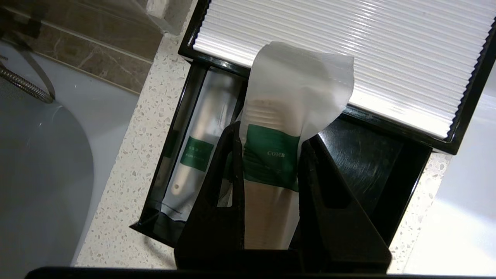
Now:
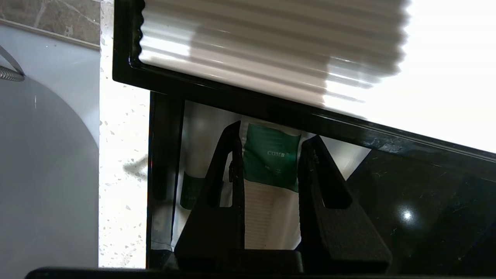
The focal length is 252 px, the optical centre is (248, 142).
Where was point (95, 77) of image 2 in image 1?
[116, 108]
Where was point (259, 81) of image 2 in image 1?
[246, 61]
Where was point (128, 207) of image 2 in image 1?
[134, 173]
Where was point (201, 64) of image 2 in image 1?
[220, 51]
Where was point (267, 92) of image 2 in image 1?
[250, 67]
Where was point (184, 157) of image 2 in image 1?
[191, 126]
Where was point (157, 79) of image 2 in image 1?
[197, 55]
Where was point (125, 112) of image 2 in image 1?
[156, 100]
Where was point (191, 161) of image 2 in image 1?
[195, 129]
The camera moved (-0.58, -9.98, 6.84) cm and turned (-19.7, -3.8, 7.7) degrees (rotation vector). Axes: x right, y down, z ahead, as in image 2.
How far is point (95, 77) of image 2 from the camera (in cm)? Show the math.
Same point in image 1: (116, 108)
Lens distortion: small
Corrected for the turn = (116, 108) rotated by (19.7, 3.8, -7.7) degrees = (115, 34)
Shift in y = 34 - 77 = -43 px
Pixels from centre = 34 - 142 = -108 px
Depth = (focal length × move down - pixels from centre × move ahead) / shift = (252 × (-9.98) - (-108) × 6.84) / (-43) = (-2514.96 - (-738.72)) / (-43) = -1776.24 / (-43) = 41.3 cm
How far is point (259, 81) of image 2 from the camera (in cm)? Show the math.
Same point in image 1: (246, 61)
Lens distortion: small
Corrected for the turn = (246, 61) rotated by (19.7, 3.8, -7.7) degrees = (244, -51)
Shift in y = -51 - 81 = -132 px
Pixels from centre = -51 - 142 = -193 px
Depth = (focal length × move down - pixels from centre × move ahead) / shift = (252 × (-9.98) - (-193) × 6.84) / (-132) = (-2514.96 - (-1320.12)) / (-132) = -1194.84 / (-132) = 9.1 cm
